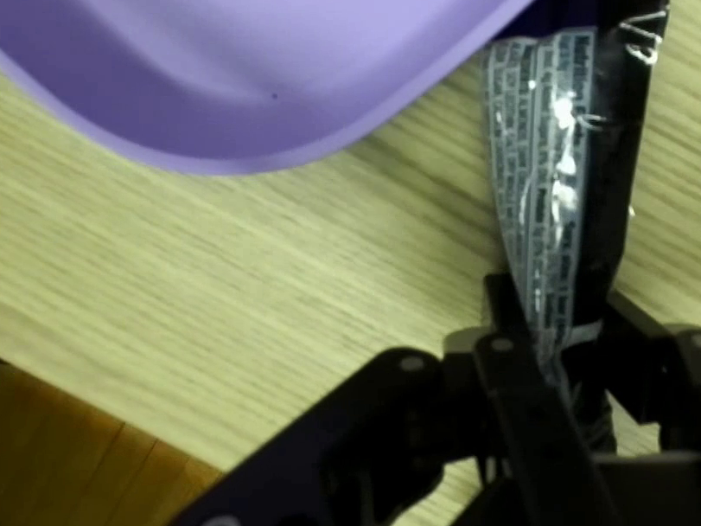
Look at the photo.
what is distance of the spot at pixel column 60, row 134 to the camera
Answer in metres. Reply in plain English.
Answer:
Along the camera's viewing axis, the spot at pixel column 60, row 134 is 0.183 metres out.
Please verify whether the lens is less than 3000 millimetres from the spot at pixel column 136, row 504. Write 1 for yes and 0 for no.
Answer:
1
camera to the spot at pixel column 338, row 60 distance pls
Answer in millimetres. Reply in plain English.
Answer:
The z-distance from the camera to the spot at pixel column 338, row 60 is 160 millimetres.
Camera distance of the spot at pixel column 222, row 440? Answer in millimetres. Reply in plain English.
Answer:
Looking through the camera, the spot at pixel column 222, row 440 is about 198 millimetres away.
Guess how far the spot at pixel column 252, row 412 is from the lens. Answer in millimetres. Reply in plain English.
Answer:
The spot at pixel column 252, row 412 is at a depth of 194 millimetres.
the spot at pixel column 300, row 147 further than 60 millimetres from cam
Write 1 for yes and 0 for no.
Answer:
1
